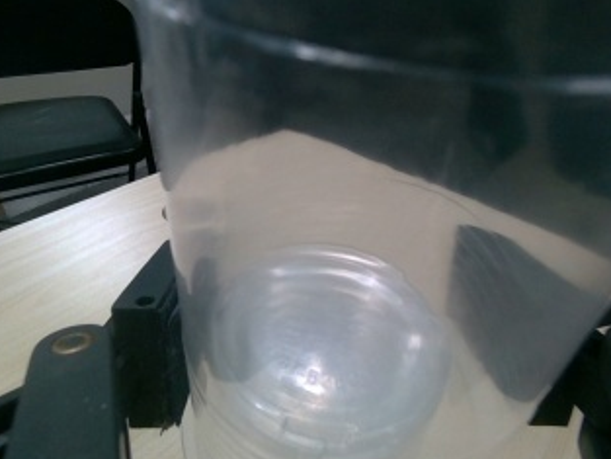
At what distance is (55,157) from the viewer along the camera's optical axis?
94.5cm

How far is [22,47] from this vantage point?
2.614ft

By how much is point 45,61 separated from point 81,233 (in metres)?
0.655

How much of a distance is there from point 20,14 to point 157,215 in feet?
2.098

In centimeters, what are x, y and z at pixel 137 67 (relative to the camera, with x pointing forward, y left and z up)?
(97.0, 39.1, 37.6)

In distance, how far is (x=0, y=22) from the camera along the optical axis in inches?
29.53

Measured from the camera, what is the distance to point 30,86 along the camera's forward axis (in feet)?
3.936

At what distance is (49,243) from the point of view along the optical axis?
367mm

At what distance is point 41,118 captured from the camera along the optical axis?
1075mm

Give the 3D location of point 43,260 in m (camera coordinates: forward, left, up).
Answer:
(0.349, 0.221, -0.026)

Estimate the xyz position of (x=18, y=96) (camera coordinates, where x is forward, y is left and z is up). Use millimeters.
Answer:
(1192, 830, 384)

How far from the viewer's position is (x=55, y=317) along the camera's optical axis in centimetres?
30.3

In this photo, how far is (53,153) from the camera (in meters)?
0.947

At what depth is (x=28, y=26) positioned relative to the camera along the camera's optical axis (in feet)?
2.558

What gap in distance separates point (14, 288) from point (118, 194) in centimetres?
14.5

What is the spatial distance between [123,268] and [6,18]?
698mm
